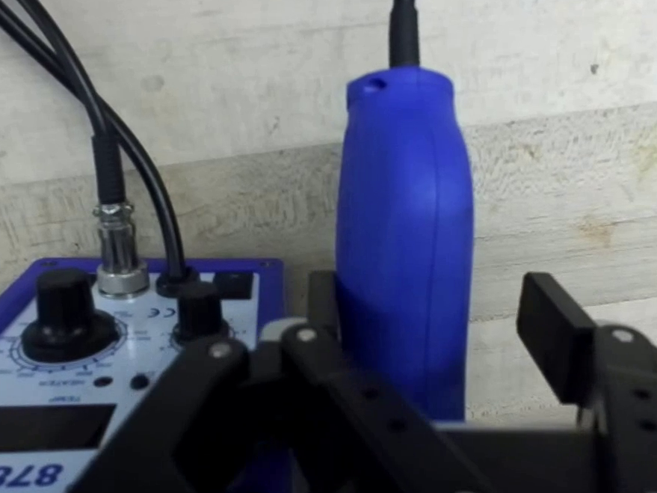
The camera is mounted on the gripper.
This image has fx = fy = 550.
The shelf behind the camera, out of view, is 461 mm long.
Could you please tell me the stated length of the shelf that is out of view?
461 mm
Report the depth value at the spot at (138, 52).
Roughly 203mm.
Checking: how far is the spot at (270, 0) from the point near (405, 194)?
I get 106mm.
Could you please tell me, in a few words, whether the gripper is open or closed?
It is open.
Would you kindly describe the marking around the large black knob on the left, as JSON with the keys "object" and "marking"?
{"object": "large black knob", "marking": "circular dial scale"}
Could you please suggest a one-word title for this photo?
Workbench
